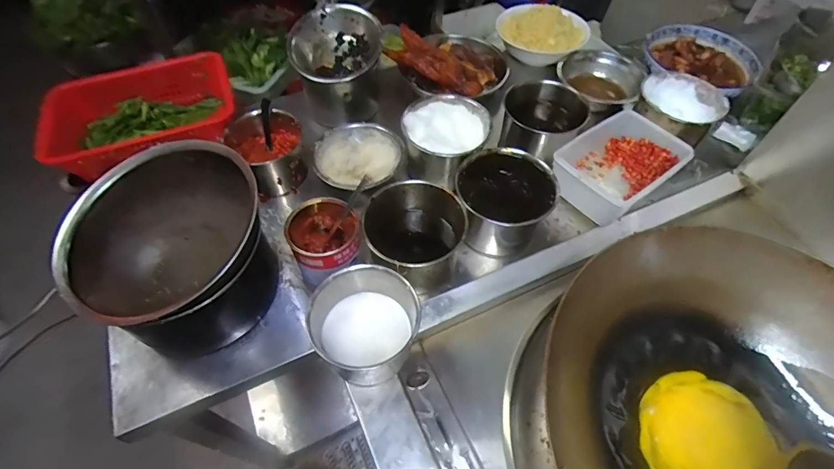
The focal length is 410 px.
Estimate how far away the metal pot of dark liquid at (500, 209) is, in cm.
70.1
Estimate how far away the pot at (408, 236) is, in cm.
65.9
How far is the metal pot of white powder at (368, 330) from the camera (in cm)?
56.0
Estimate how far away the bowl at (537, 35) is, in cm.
91.7
